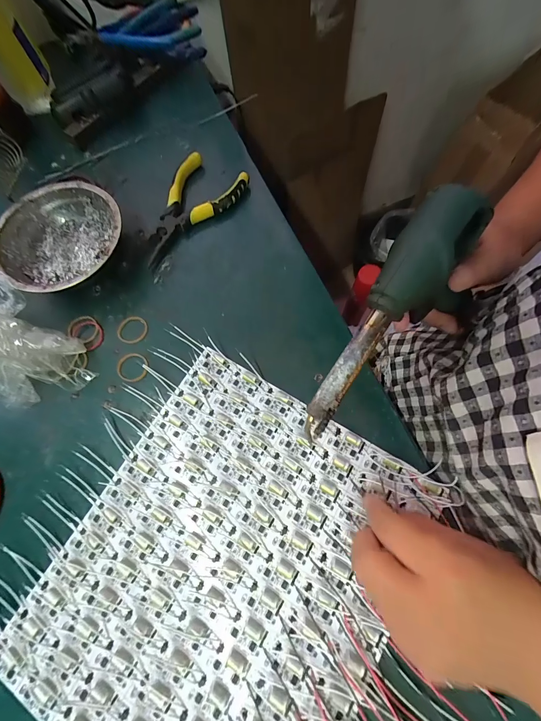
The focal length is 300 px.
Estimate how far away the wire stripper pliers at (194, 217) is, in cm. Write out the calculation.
Edge pixels: (149, 263), (249, 182)
True size across the line of sight ~ 14.1 cm
Size in pixels = sqrt((249 - 149)**2 + (263 - 182)**2) = 129 px
Depth = focal length * true size / size in pixels = 300 * 14.1 / 129 = 32.8 cm
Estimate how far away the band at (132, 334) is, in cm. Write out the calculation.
Edge pixels: (117, 330), (148, 330)
True size across the line of sight ~ 3.1 cm
Size in pixels = 148 - 117 = 31 px
Depth = focal length * true size / size in pixels = 300 * 3.1 / 31 = 30.0 cm
